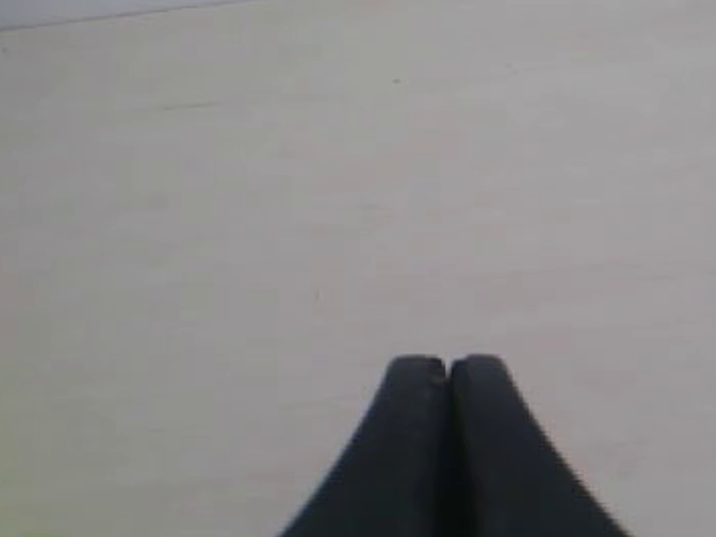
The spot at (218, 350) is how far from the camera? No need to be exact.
About 0.41 meters.
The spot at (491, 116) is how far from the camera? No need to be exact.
About 0.53 meters.
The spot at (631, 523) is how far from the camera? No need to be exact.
About 0.32 meters.
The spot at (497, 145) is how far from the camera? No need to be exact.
About 0.51 meters.
